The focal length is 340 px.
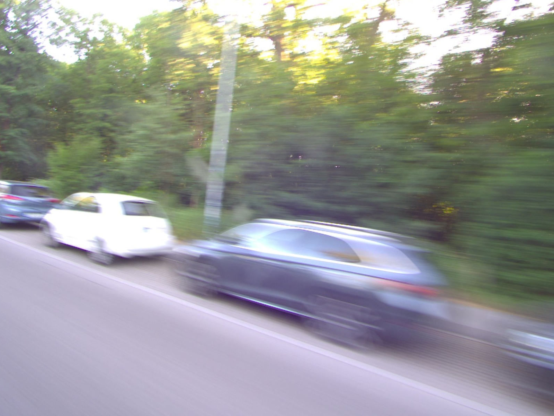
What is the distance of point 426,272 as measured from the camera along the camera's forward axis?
163 inches

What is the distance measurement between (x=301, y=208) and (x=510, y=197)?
17.1 feet

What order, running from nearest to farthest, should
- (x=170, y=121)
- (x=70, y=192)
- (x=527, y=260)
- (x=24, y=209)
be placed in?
1. (x=527, y=260)
2. (x=24, y=209)
3. (x=170, y=121)
4. (x=70, y=192)

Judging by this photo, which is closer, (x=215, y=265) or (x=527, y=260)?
(x=215, y=265)

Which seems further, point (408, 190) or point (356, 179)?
point (356, 179)

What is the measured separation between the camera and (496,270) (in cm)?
756

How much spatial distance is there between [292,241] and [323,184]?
231 inches

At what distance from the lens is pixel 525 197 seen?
7.67 m

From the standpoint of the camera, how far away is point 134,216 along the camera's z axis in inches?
303

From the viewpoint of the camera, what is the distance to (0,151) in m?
24.1

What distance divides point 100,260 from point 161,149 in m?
7.41

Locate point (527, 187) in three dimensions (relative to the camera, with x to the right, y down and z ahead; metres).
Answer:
(5.59, -0.44, 7.56)

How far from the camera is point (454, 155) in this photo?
1083cm

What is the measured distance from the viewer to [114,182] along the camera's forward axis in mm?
26284

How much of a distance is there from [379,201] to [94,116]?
2653cm

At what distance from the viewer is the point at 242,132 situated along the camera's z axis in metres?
10.8

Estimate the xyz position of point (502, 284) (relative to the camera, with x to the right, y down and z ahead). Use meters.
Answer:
(4.98, 1.63, 7.42)

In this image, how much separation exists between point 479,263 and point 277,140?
6.98 m

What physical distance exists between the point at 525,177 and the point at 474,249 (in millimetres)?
1988

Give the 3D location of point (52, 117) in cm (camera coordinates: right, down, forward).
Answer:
(-1849, -718, 2865)

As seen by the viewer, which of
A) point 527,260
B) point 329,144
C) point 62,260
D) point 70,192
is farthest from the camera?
point 70,192

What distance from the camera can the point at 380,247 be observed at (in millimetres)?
4349

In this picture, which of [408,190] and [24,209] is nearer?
[408,190]
